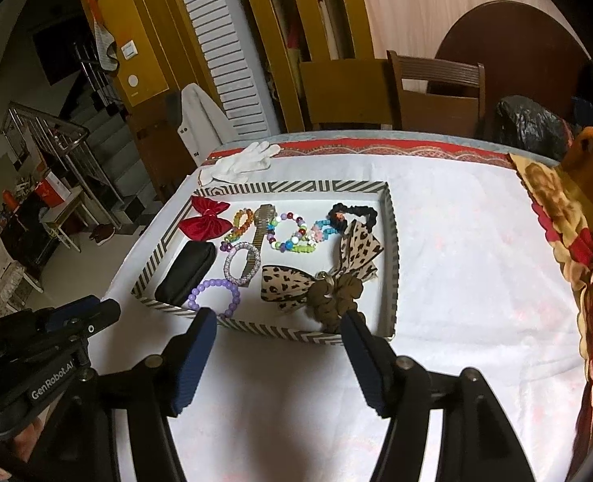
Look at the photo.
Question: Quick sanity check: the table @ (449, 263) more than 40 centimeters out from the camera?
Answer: Nope.

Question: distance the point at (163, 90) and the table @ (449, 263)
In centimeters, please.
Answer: That's roughly 121.4 centimeters.

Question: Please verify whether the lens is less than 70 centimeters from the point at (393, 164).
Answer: Yep.

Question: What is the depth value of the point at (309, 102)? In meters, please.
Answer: About 0.880 meters.

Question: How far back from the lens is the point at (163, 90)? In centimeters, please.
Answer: About 85.1 centimeters from the camera.

